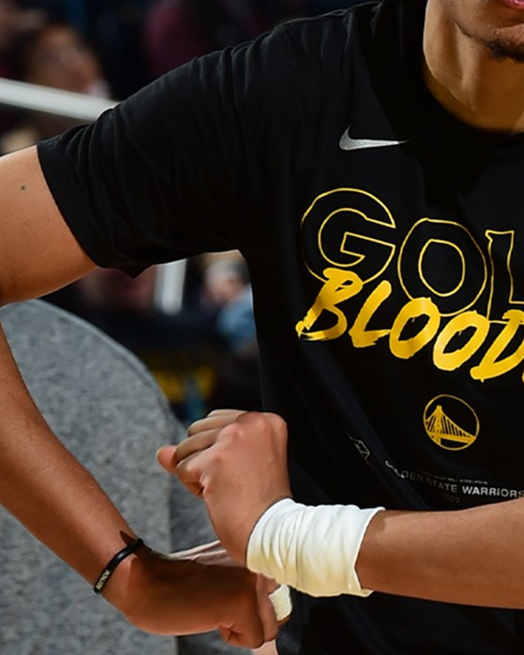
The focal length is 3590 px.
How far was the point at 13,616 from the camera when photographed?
4.93 m

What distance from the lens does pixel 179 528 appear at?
5.53 meters

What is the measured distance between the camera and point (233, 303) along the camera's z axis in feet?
42.8

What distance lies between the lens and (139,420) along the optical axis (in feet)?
17.2

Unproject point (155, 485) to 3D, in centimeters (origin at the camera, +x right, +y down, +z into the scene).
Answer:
(-16, 23, 527)

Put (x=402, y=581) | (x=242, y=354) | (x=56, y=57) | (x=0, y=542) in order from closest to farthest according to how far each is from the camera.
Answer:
(x=402, y=581) < (x=0, y=542) < (x=242, y=354) < (x=56, y=57)

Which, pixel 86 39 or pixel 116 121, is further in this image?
pixel 86 39

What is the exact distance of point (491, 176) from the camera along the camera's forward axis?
13.6 feet

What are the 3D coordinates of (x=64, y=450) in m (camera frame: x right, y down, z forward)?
(-0.24, 0.15, 4.33)

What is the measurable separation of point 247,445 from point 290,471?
262mm

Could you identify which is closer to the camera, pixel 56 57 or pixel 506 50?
pixel 506 50

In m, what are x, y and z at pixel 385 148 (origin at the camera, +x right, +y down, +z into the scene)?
(0.15, -0.21, 4.24)

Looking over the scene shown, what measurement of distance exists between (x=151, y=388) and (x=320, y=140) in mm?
1161

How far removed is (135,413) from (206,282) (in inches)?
346

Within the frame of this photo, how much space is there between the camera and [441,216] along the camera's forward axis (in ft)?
13.6

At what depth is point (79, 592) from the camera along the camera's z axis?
5.07 m

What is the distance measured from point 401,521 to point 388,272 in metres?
0.40

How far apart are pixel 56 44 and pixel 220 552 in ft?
35.1

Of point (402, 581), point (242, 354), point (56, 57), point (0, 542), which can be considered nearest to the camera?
point (402, 581)

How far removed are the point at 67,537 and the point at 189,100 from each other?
0.54 meters

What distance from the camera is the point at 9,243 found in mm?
4207

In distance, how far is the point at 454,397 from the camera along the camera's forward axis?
4.08 meters

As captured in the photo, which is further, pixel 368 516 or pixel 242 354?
pixel 242 354
